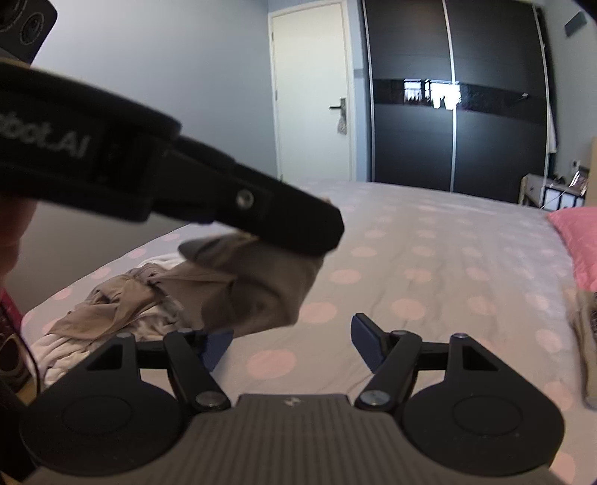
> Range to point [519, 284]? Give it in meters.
About 0.557 m from the camera.
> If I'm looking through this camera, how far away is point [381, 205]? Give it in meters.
About 1.175 m from the camera.
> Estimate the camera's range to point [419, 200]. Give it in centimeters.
It's about 123.6 cm away.
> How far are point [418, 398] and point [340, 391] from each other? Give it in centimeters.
roughly 35.2 cm
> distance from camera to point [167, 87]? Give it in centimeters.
It's roughly 156.8 cm from the lens.
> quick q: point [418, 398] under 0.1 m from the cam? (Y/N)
Y.
